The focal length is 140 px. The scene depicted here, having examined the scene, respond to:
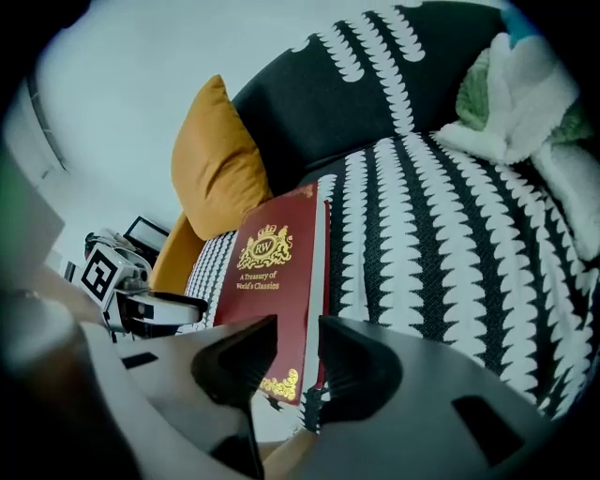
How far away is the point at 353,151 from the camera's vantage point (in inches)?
11.66

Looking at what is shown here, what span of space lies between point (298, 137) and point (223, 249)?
0.386m

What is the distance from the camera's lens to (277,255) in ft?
0.597

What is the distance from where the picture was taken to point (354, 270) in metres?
0.175

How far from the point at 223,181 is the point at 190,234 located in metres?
0.454

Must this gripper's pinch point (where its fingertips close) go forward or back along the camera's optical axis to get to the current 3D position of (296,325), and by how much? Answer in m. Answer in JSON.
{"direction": "forward", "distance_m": 0.028}

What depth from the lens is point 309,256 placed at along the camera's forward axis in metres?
0.159

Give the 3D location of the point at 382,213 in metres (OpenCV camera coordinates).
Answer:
(0.118, -0.041, 0.187)

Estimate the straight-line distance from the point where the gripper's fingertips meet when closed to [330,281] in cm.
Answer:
9.3

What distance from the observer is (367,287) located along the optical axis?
0.155 m

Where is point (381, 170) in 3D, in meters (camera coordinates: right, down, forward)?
(0.150, -0.133, 0.227)

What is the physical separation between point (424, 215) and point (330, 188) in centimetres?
18.1

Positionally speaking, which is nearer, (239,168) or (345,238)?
(345,238)

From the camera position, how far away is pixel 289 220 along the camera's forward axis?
0.199 m

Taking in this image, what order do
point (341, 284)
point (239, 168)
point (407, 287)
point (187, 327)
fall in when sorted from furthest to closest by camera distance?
1. point (187, 327)
2. point (239, 168)
3. point (341, 284)
4. point (407, 287)

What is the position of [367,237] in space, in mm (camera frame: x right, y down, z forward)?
(92, -5, 185)

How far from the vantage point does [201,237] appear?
506 mm

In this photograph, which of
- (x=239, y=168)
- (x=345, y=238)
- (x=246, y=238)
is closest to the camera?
(x=345, y=238)

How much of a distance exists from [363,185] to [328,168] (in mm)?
131

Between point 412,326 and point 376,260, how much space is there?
3.34 inches

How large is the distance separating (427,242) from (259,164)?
1.159 ft

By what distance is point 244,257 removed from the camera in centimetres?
21.8

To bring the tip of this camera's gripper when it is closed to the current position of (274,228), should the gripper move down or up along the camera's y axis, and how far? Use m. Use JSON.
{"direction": "up", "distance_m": 0.073}

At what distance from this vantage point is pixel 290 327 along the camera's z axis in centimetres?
13.6

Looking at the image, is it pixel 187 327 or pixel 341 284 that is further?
pixel 187 327

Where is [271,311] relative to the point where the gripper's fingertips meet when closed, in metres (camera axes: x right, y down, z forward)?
(-0.026, 0.028, 0.046)

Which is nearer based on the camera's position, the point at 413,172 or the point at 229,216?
the point at 413,172
